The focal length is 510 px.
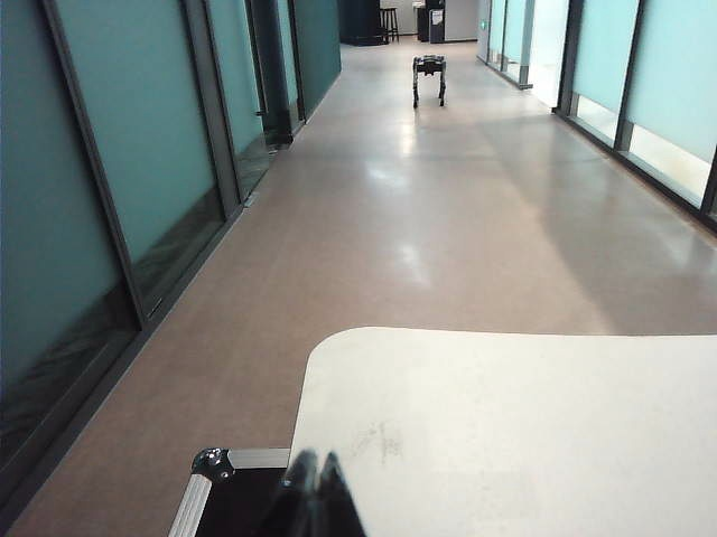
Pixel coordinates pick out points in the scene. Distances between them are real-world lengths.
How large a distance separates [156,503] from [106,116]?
1096 millimetres

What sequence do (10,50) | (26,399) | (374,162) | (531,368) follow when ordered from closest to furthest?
1. (531,368)
2. (10,50)
3. (26,399)
4. (374,162)

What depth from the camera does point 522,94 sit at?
5081 mm

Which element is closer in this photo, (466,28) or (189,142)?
(189,142)

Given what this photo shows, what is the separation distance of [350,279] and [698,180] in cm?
175.0

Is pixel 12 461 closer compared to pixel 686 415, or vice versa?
pixel 686 415

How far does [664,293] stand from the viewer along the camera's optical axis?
1839 millimetres

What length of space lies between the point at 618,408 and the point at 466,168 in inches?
118.40

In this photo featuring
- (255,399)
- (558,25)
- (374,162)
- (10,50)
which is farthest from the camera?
(558,25)

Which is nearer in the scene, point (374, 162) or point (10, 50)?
point (10, 50)

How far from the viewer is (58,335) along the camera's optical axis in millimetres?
1332

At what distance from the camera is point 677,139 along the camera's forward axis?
253.4 cm

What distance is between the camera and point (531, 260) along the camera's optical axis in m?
2.12

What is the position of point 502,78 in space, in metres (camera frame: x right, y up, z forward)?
(1.501, 2.140, 5.706)

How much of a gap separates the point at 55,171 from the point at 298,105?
310.0 centimetres

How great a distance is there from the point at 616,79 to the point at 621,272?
1753 millimetres

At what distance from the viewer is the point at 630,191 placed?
2740 millimetres

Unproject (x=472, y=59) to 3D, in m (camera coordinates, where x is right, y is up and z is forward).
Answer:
(1.385, 2.800, 6.790)

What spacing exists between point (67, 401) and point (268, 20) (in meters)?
2.82

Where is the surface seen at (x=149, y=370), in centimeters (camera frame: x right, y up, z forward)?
(-68.9, -31.9, 161.2)

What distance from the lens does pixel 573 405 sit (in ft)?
1.12

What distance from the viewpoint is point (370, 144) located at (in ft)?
12.55

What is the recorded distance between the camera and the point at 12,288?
116.5cm
